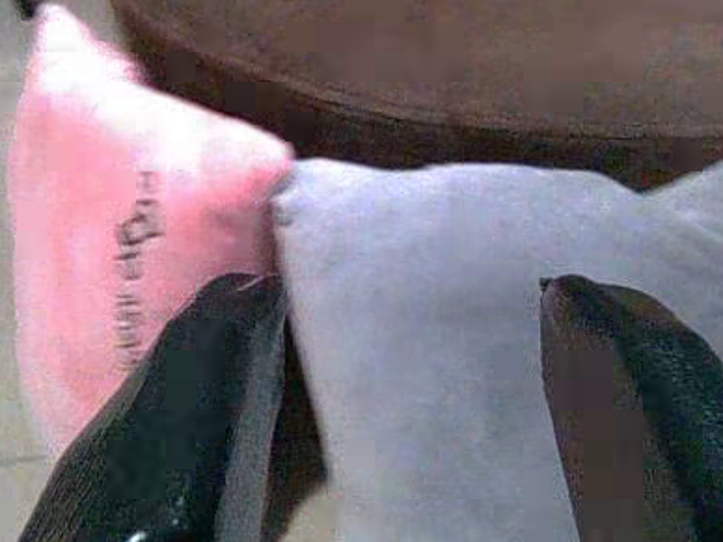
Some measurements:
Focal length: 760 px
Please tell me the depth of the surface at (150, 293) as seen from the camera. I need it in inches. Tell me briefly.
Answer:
15.6 inches from the camera.
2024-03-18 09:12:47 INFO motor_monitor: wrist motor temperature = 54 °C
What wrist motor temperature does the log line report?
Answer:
The log line reports a wrist motor temperature of 54 °C.
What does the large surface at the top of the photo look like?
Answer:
Brown with a curved edge
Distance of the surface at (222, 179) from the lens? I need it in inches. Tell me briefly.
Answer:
14.7 inches.
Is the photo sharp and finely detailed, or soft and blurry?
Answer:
It is soft and blurry, with little fine detail.
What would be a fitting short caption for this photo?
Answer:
Gripper reaching toward a pale pillow beside a pink one
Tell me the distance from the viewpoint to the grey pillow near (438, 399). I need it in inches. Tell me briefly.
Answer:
Roughly 13.7 inches.
